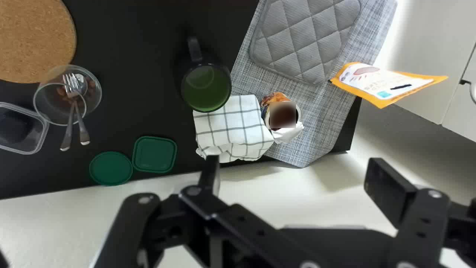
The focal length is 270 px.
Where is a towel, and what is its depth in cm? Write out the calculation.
Position in the image: (233, 135)
Edge pixels: (196, 132), (265, 126)
Size in pixels = √((265 - 196)² + (132 - 126)²) = 69 px
Real size ≈ 14.9 cm
Distance from the camera = focal length · real size / size in pixels = 270 · 14.9 / 69 = 58.3 cm
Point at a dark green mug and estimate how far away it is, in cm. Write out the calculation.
Position in the image: (203, 75)
Edge pixels: (181, 61), (225, 103)
Size in pixels = √((225 - 181)² + (103 - 61)²) = 61 px
Real size ≈ 10.5 cm
Distance from the camera = focal length · real size / size in pixels = 270 · 10.5 / 61 = 46.5 cm
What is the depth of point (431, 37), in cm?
67.2
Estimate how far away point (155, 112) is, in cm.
57.8
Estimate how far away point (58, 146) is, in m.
0.560
